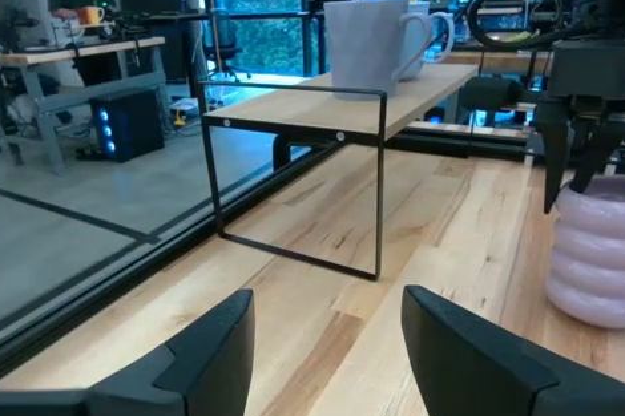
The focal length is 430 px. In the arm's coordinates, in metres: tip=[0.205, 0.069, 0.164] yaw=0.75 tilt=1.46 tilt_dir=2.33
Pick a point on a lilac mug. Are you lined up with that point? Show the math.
Lilac mug: at (615, 247)
Going straight down, the gripper lands: below the image
Error right in the image: about 0.228 m
Error up in the image: about 0.187 m
Image right, in the arm's axes = (cos(yaw), sin(yaw)) = (cos(0.75), sin(0.75)) = (0.732, 0.682)
Image up, in the arm's axes = (-sin(yaw), cos(yaw)) = (-0.682, 0.732)
Move = error right * image right + error up * image up = 0.228 * (0.732, 0.682) + 0.187 * (-0.682, 0.732) = (0.039, 0.292) m
New position = tip + move = (0.205, 0.069) + (0.039, 0.292) = (0.244, 0.361) m
Length of the move = sqrt(0.039^2 + 0.292^2) = 0.295 m
Lined up (within 0.02 m)? 0.295 >= 0.02, so no
